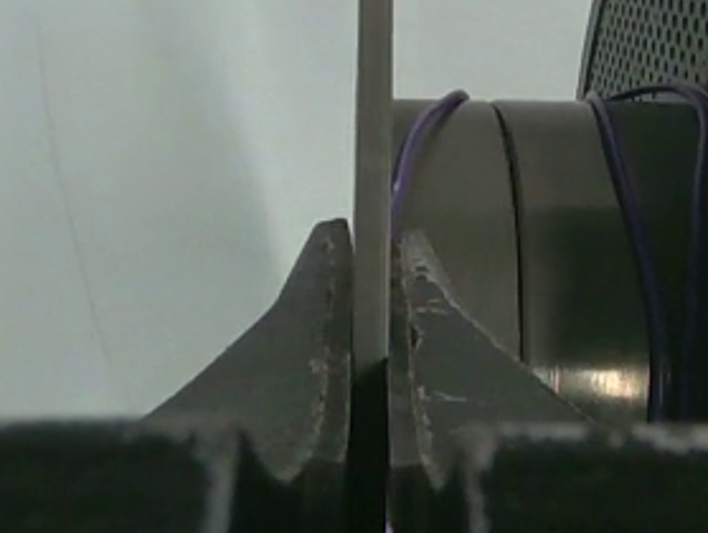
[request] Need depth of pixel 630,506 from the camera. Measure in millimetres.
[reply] 34mm.
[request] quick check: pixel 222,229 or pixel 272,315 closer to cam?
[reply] Pixel 272,315.
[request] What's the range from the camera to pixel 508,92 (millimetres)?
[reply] 528mm.
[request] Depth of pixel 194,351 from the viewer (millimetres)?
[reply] 468mm.
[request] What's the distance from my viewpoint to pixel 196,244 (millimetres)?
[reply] 485mm.
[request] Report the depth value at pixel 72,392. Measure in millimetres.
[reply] 457mm.
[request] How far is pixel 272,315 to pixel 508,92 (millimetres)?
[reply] 440mm.
